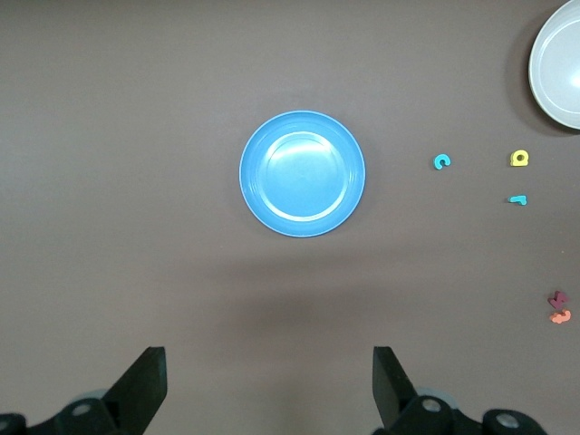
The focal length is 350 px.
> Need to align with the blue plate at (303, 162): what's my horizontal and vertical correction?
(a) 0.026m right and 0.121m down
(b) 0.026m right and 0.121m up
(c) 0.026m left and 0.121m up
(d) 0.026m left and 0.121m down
b
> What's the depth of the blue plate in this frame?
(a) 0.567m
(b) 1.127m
a
